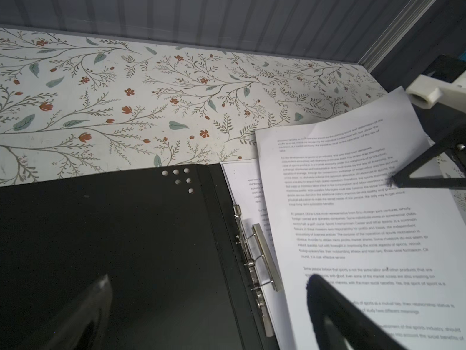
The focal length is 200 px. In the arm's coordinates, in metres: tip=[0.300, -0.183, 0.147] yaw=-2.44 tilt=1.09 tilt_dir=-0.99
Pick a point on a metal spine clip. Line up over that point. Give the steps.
Metal spine clip: pixel (241, 237)
Spot straight below the gripper: (178, 305)
Error right in the image ~ 0.069 m
Error up in the image ~ 0.065 m
Image right, in the arm's axes = (cos(yaw), sin(yaw)) = (cos(-2.44), sin(-2.44)) = (-0.764, -0.645)
Image up, in the arm's axes = (-sin(yaw), cos(yaw)) = (0.645, -0.764)
Move = error right * image right + error up * image up = 0.069 * (-0.764, -0.645) + 0.065 * (0.645, -0.764) = (-0.011, -0.094) m
New position = tip + move = (0.300, -0.183) + (-0.011, -0.094) = (0.289, -0.277) m
Length of the move = sqrt((-0.011)**2 + (-0.094)**2) = 0.095 m
Lined up before moving (within 0.02 m)? 0.095 >= 0.02, so no
